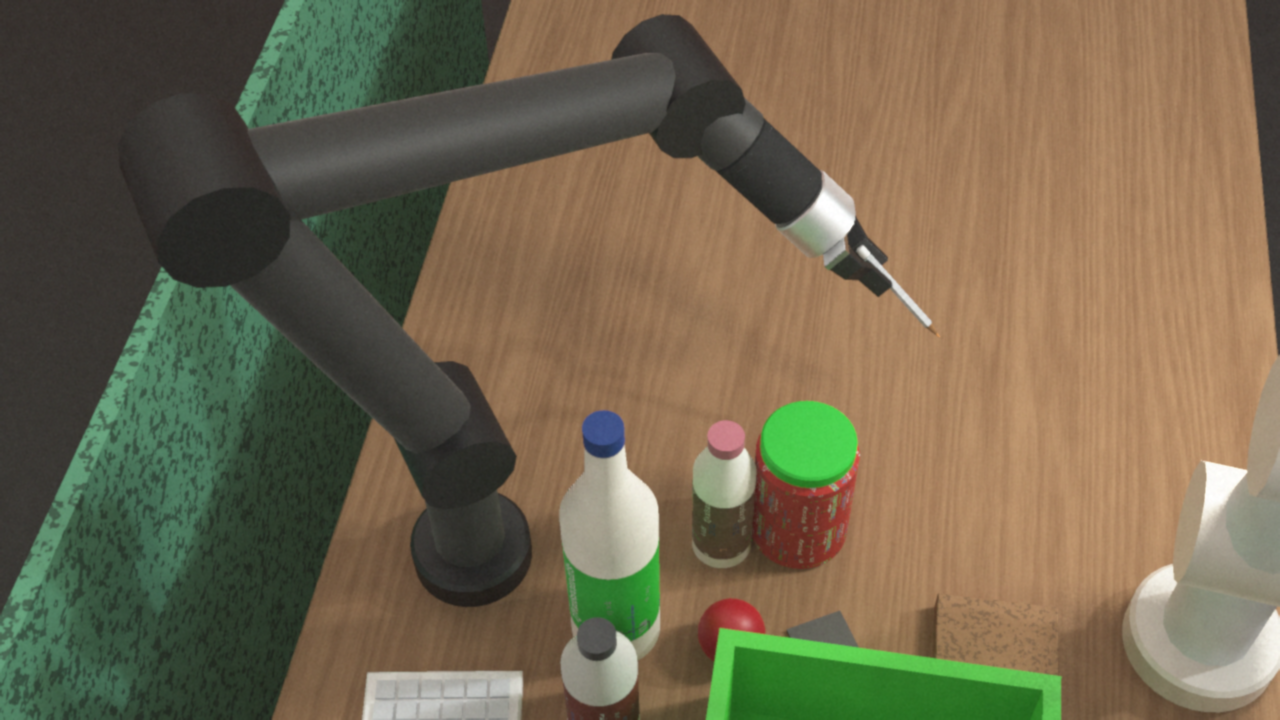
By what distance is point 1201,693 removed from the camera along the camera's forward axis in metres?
1.266

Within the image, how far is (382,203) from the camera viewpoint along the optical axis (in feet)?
6.671

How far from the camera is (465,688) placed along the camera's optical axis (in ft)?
4.267

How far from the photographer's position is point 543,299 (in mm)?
1568

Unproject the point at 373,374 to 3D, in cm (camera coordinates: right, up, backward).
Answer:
(-18.6, -1.0, -109.0)

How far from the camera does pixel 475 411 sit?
121.1 centimetres

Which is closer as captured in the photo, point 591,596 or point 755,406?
point 591,596

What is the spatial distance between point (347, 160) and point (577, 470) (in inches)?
20.90

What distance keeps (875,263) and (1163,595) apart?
0.370 metres

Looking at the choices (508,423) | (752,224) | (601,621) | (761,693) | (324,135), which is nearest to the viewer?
(324,135)

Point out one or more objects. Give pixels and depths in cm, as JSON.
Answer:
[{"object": "bottle", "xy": [611, 539], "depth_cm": 117.0}]

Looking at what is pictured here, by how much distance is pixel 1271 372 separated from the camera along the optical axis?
102.1cm

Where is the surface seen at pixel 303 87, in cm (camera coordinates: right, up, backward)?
(-36.3, 29.4, -169.1)

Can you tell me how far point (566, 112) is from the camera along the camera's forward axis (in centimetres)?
112.8

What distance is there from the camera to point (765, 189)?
1.283 metres

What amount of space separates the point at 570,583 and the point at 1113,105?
872 mm

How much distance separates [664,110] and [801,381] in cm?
38.3

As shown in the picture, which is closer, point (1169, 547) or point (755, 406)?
point (1169, 547)
